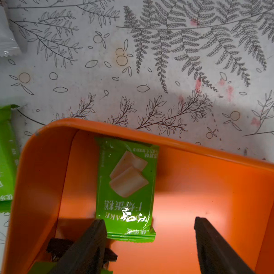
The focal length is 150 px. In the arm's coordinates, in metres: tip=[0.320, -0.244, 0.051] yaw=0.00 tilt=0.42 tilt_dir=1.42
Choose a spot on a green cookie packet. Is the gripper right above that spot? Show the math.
Green cookie packet: pixel (127, 187)
Spot straight below the gripper: (145, 209)
Error right in the image ≈ -0.013 m
Error up in the image ≈ 0.016 m
Image right, in the arm's axes = (cos(yaw), sin(yaw)) = (cos(0.00), sin(0.00)) = (1.000, 0.000)
Image up, in the arm's axes = (-sin(yaw), cos(yaw)) = (0.000, 1.000)
Move = error right * image right + error up * image up = -0.013 * (1.000, 0.000) + 0.016 * (0.000, 1.000) = (-0.013, 0.016) m
Goal = tip + move = (0.320, -0.244) + (-0.013, 0.016) = (0.307, -0.228) m
Length of the move = sqrt((-0.013)^2 + 0.016^2) = 0.021 m
Lined up (within 0.02 m)? 0.021 >= 0.02, so no
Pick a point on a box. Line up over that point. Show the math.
Box: pixel (222, 189)
Spot straight below the gripper: (145, 209)
Error right in the image ≈ 0.070 m
Error up in the image ≈ 0.004 m
Image right, in the arm's axes = (cos(yaw), sin(yaw)) = (cos(0.00), sin(0.00)) = (1.000, 0.000)
Image up, in the arm's axes = (-sin(yaw), cos(yaw)) = (0.000, 1.000)
Move = error right * image right + error up * image up = 0.070 * (1.000, 0.000) + 0.004 * (0.000, 1.000) = (0.070, 0.004) m
Goal = tip + move = (0.320, -0.244) + (0.070, 0.004) = (0.390, -0.240) m
Length of the move = sqrt(0.070^2 + 0.004^2) = 0.070 m
Lined up before the move (within 0.02 m)? 0.070 >= 0.02, so no
